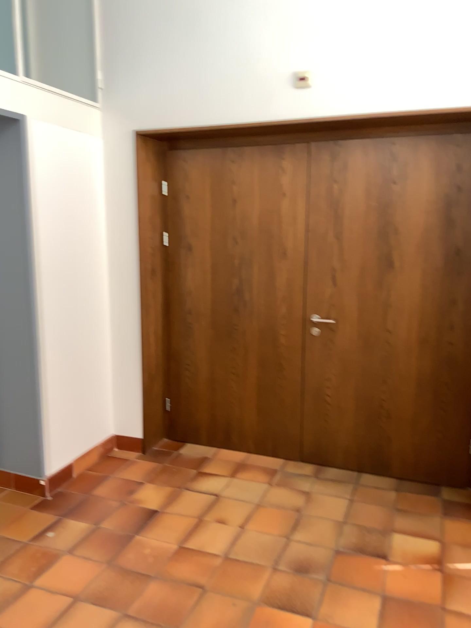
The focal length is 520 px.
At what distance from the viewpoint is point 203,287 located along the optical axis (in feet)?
11.9

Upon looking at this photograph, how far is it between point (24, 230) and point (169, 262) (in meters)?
1.07

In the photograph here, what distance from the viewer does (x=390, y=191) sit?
3.10 meters

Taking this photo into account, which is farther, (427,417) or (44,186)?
(427,417)

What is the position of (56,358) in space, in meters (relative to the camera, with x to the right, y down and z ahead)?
(-1.09, 0.31, 3.19)

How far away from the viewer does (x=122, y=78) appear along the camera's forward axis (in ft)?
10.9

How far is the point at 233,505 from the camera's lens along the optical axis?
2986 millimetres

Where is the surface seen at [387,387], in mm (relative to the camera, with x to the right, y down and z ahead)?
(968, 509, 3287)

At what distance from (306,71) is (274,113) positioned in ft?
0.92

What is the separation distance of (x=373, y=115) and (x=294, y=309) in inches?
49.7

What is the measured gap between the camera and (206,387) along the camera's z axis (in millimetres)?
3742

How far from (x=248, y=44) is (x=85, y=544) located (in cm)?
287

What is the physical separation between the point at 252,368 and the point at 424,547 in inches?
59.3

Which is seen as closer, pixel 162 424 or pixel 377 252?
pixel 377 252

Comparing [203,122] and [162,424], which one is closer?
[203,122]

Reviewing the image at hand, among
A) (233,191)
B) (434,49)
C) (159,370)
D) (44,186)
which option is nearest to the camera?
(434,49)

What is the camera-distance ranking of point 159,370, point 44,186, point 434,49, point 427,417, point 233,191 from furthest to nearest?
point 159,370 → point 233,191 → point 427,417 → point 44,186 → point 434,49

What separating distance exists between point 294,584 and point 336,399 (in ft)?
4.30

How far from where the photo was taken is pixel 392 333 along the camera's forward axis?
323 centimetres

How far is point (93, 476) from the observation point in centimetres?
332

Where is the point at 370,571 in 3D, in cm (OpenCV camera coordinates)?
(63, 123, 243)

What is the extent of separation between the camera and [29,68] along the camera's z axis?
11.5 ft

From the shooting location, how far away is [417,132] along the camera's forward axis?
2.99 meters
